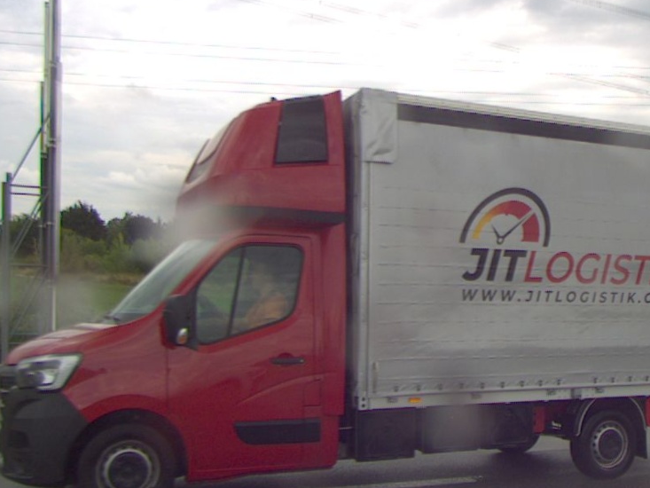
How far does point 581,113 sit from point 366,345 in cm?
286

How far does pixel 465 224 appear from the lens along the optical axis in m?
7.52

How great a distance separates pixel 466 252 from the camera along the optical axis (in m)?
7.59

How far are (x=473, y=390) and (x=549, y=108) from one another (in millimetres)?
2499

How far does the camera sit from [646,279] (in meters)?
7.95

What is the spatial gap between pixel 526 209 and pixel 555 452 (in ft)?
9.53

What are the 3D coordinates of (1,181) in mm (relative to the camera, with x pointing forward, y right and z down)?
(12368, -4119, -743)

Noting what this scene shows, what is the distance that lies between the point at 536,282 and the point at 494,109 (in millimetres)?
1497

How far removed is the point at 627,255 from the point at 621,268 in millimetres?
130

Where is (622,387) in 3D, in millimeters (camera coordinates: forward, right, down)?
(7850, 2807, 1288)

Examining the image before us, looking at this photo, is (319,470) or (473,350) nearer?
(319,470)

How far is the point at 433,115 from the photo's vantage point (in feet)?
24.9

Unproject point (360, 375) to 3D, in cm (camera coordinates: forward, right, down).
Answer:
(713, 30, 103)

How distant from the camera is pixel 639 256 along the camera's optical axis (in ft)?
25.7

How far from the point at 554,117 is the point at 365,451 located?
327 centimetres

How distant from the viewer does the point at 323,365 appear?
7047 millimetres

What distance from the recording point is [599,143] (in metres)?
7.88

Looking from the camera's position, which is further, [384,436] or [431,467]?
[431,467]

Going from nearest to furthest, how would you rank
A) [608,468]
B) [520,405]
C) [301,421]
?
[301,421], [520,405], [608,468]

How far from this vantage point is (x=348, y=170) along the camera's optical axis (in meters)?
8.51

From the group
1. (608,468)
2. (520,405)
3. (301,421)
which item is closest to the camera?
(301,421)

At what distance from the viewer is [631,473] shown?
7644 millimetres
